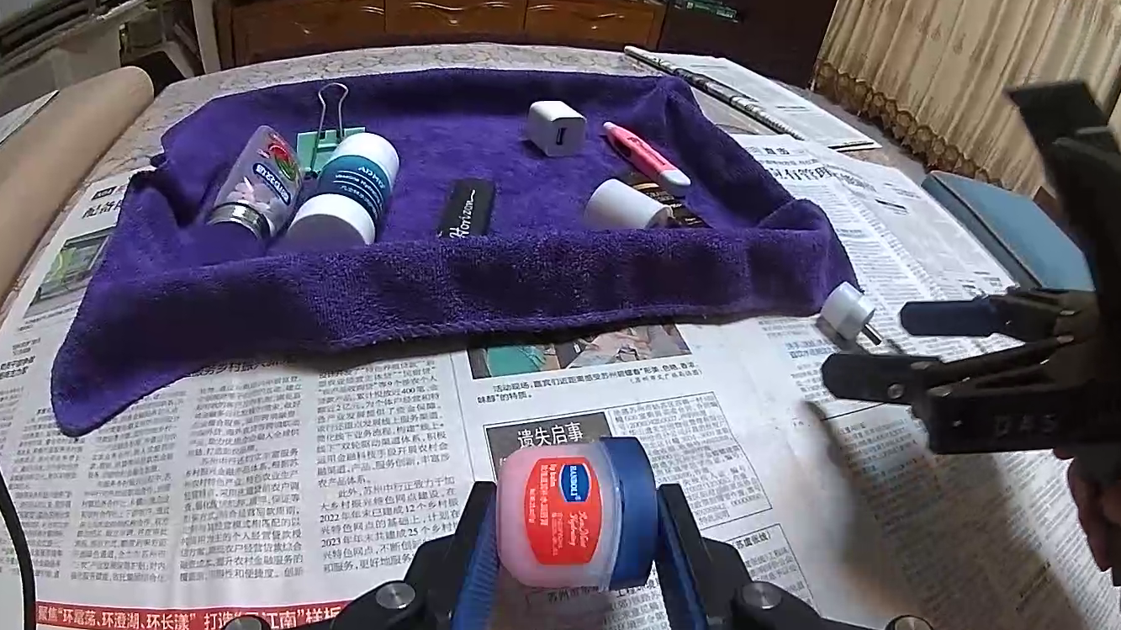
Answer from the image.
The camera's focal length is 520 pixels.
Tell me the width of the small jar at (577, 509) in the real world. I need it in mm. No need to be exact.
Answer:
34 millimeters
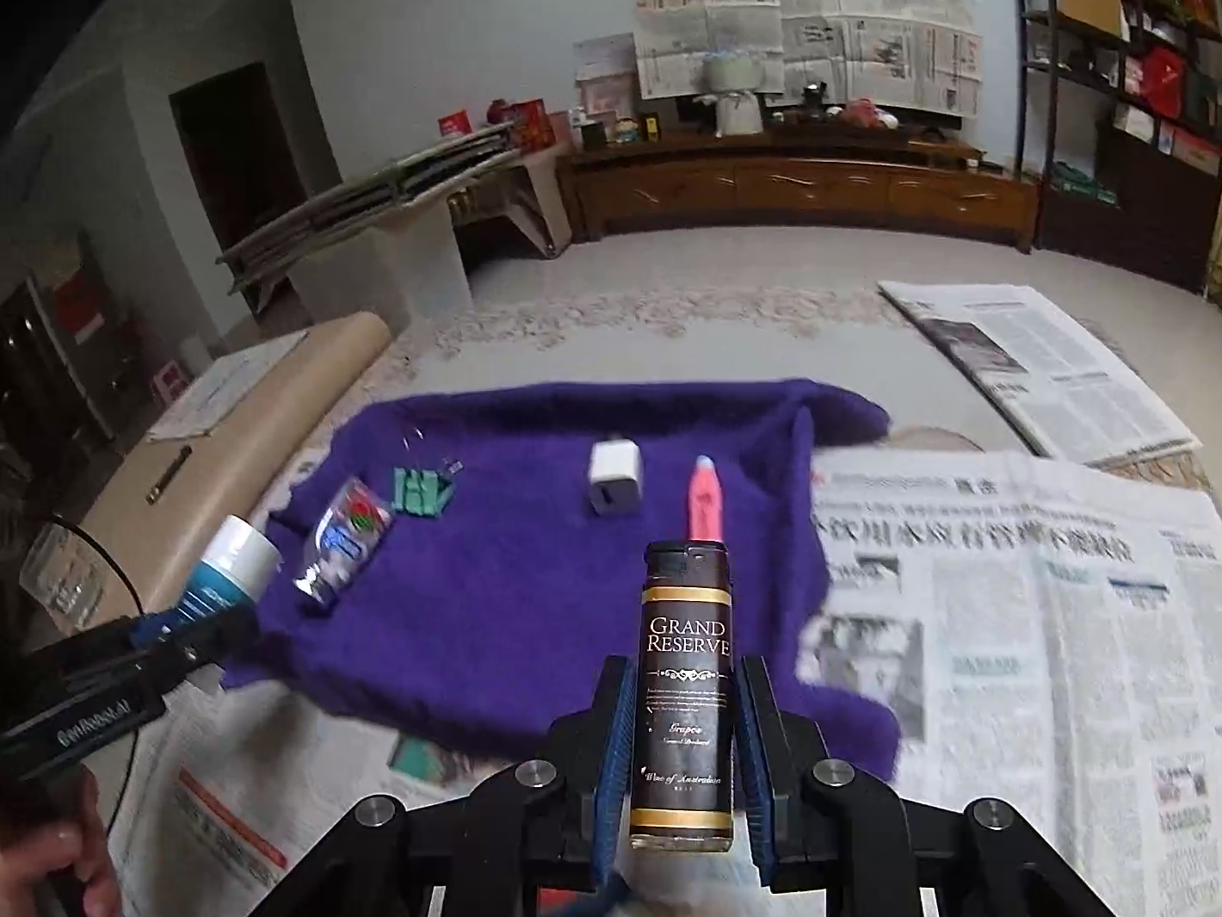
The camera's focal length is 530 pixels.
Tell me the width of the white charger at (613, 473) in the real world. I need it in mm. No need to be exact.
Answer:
28 millimeters
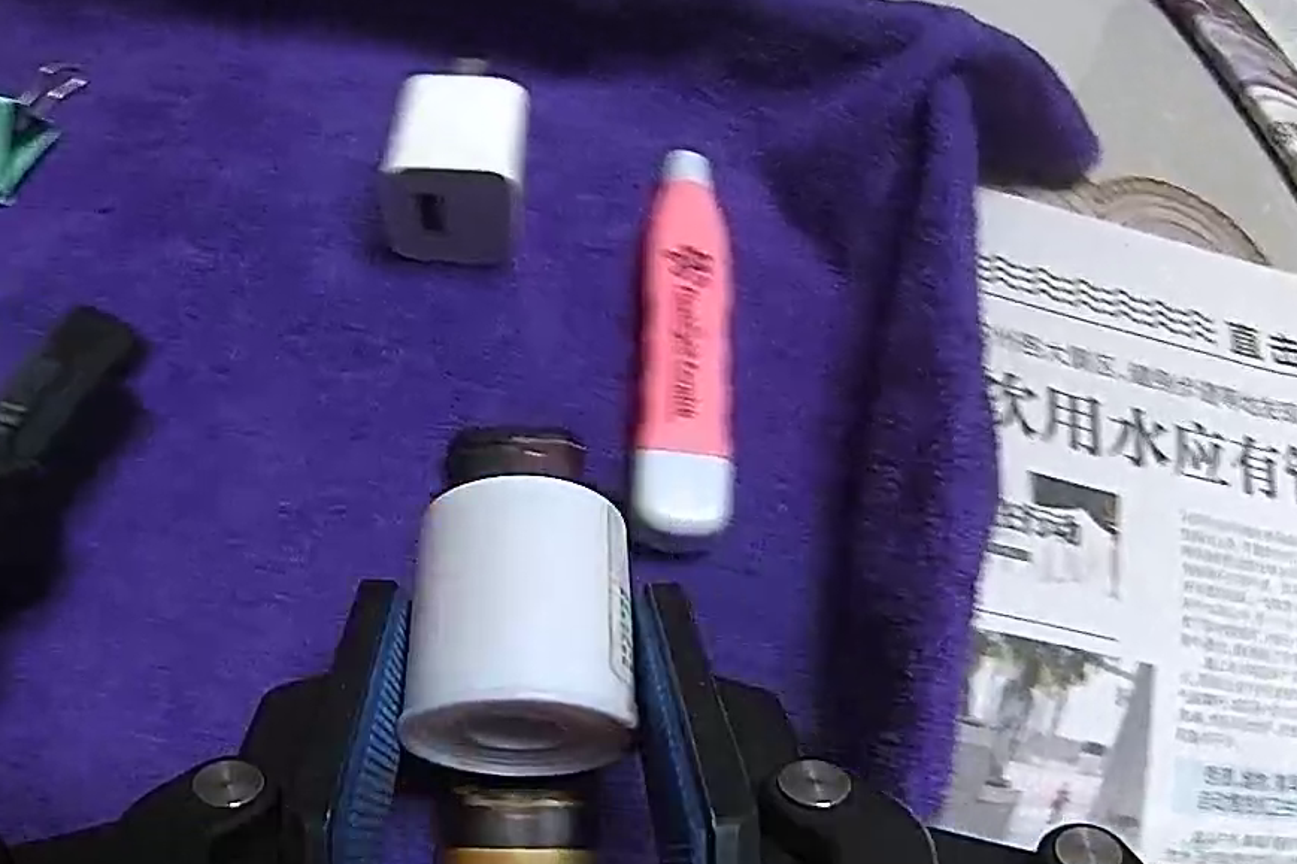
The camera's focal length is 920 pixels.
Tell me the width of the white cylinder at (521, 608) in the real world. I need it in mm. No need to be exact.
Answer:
26 millimeters
